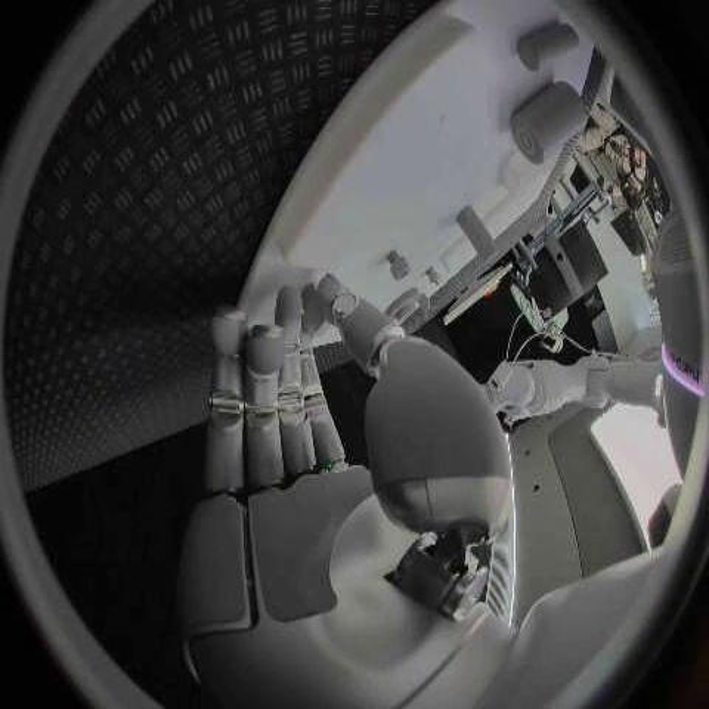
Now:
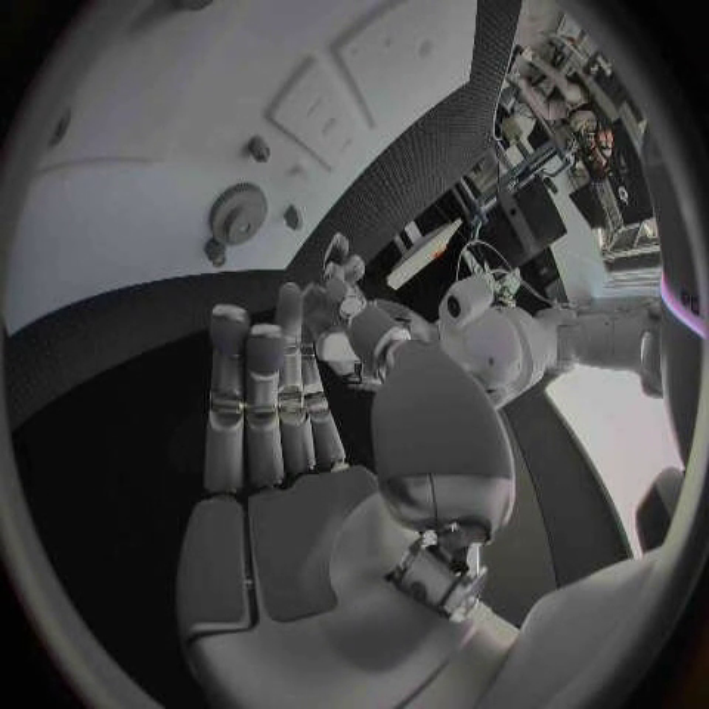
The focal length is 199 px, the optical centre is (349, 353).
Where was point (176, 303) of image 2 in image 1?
[334, 352]
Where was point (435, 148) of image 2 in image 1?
[506, 237]
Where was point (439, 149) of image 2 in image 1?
[508, 236]
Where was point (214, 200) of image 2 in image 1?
[396, 296]
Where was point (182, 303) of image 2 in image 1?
[337, 352]
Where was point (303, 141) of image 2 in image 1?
[449, 265]
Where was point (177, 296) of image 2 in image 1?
[339, 347]
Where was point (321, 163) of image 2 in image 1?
[447, 270]
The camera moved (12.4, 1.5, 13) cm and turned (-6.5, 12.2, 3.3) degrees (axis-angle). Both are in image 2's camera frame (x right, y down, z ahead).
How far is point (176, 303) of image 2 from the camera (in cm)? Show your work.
Same point in image 1: (334, 352)
Lens distortion: too large to triangulate
Depth ≈ 19.2 cm
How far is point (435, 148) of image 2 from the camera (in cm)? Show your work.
Same point in image 1: (506, 237)
Lens distortion: too large to triangulate
Depth ≈ 26.8 cm
